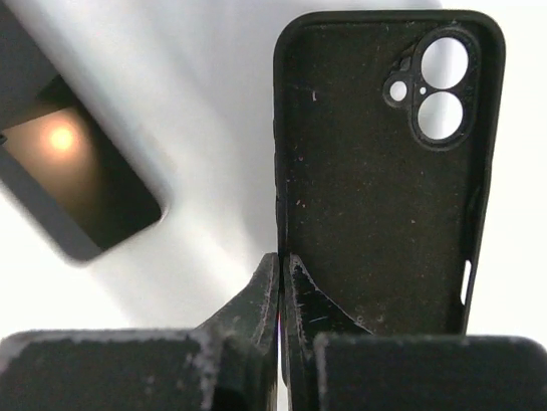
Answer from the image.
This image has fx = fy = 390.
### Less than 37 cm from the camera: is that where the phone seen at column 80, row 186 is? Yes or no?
yes

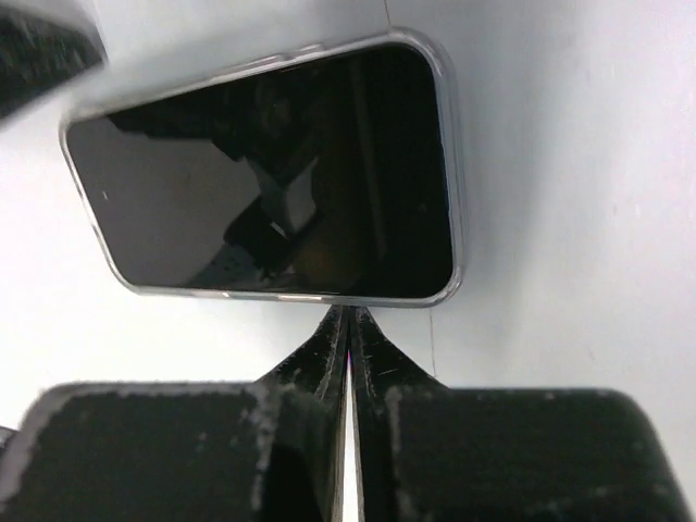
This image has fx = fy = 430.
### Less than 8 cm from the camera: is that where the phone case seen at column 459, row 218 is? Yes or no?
no

